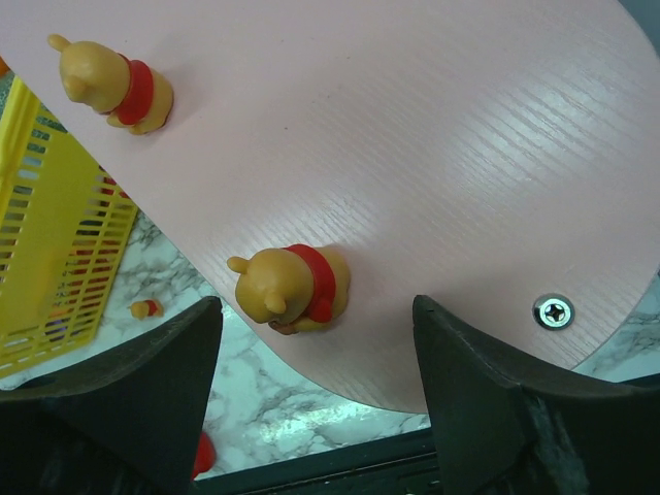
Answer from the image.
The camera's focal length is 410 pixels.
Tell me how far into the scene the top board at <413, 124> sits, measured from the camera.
Looks like 15.2 cm.
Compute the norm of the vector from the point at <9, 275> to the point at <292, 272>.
It's about 50.0 cm.
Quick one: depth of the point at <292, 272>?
Its depth is about 12.6 cm.
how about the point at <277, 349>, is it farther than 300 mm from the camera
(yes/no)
no
